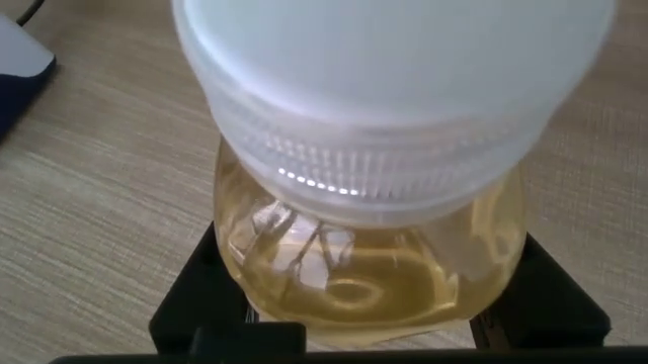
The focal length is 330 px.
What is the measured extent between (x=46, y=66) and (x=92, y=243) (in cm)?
16.9

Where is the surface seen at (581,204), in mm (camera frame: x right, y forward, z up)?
(145, 179, -13)

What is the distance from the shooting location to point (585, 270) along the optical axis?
0.541 ft

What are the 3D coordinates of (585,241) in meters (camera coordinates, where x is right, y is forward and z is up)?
(0.140, 0.171, -0.032)

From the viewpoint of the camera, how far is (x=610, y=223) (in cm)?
17.3

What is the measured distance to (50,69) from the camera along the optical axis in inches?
10.65

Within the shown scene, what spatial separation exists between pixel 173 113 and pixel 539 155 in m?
0.246

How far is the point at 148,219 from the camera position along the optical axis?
0.671 ft

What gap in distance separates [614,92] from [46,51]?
42.0 centimetres

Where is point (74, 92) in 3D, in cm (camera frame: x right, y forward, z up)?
(-19.8, 26.3, 7.1)

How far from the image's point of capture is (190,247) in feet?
0.634

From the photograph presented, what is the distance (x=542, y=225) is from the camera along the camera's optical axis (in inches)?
6.96

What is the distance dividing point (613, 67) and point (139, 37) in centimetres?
36.4

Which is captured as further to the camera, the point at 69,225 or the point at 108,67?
the point at 108,67

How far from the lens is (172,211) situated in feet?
0.673

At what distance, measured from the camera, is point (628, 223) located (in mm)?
172

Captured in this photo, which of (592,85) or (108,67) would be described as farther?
(108,67)

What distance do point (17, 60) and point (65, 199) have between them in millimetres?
122

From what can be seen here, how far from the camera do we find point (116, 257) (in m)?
0.195

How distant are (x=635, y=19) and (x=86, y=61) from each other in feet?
1.403
